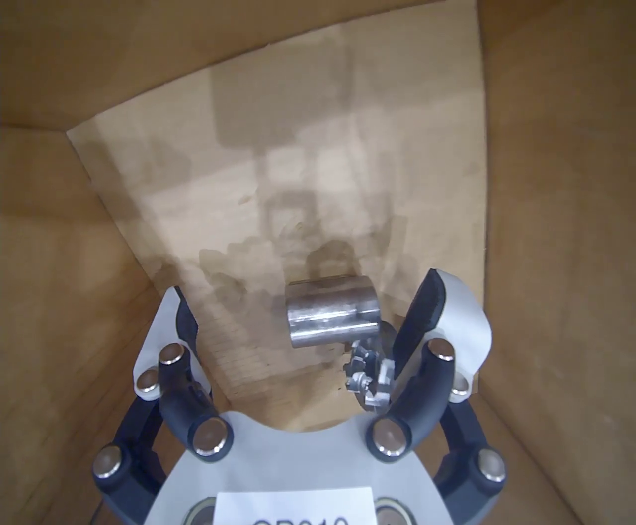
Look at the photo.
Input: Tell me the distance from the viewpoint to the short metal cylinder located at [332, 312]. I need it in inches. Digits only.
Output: 5.2
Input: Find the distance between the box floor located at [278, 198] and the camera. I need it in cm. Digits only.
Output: 14.1
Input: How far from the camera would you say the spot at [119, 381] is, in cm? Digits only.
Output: 11.4
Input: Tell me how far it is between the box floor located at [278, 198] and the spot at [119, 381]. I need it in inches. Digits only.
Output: 4.8
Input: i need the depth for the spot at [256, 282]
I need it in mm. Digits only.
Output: 162
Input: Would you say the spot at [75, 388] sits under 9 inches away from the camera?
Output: yes
